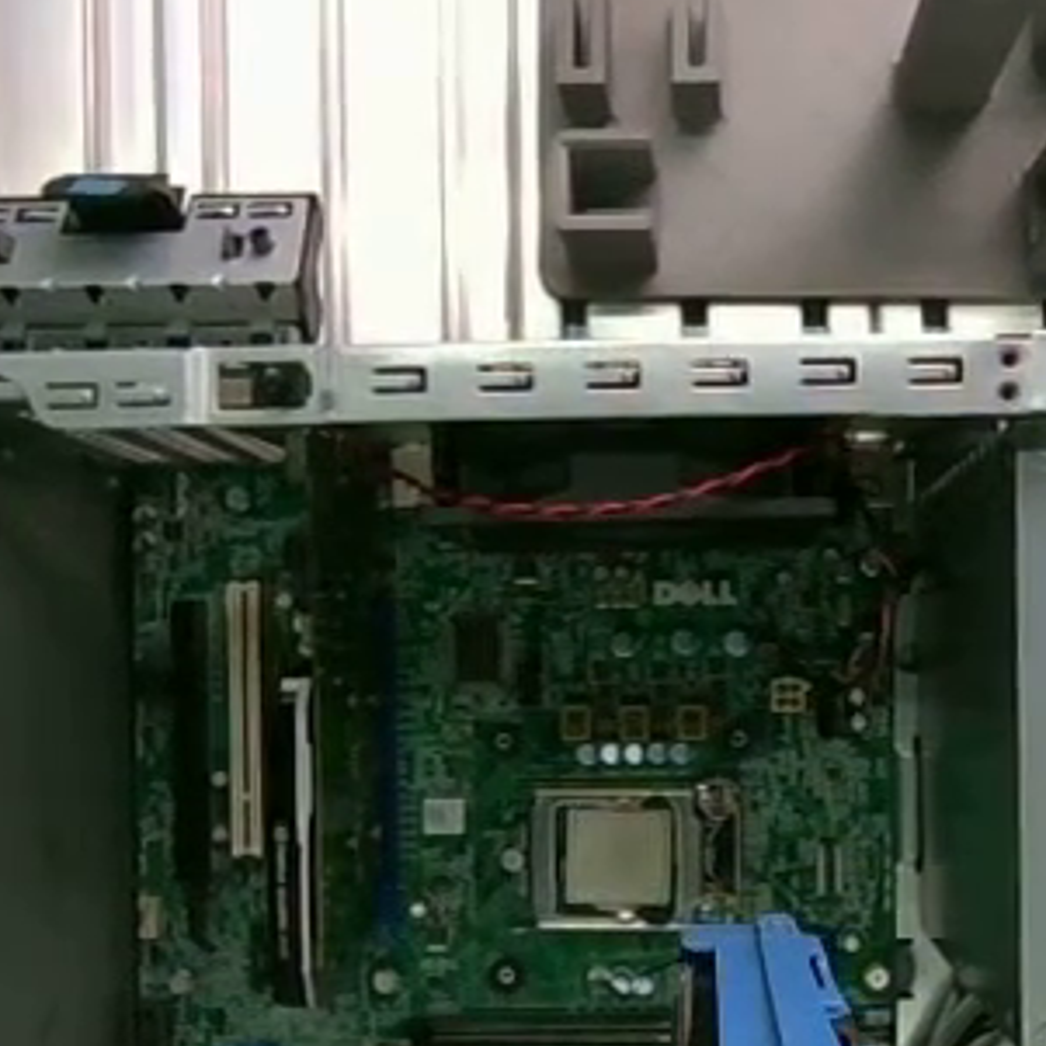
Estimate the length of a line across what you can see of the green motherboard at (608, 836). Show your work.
Real span ≈ 24.2 cm
Edge pixels: (141, 844), (899, 832)
Apparent span = √((899 - 141)² + (844 - 832)²) = 758 px
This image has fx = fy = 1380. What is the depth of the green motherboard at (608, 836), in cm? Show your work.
Depth = focal length · real span / apparent span = 1380 · 24.2 / 758 = 44.1 cm
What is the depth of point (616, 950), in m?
0.438
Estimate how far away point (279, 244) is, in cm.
32.3
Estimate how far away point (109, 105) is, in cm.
45.2
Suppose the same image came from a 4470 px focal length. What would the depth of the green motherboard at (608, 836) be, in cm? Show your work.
Depth = focal length · real span / apparent span = 4470 · 24.2 / 758 = 142.7 cm
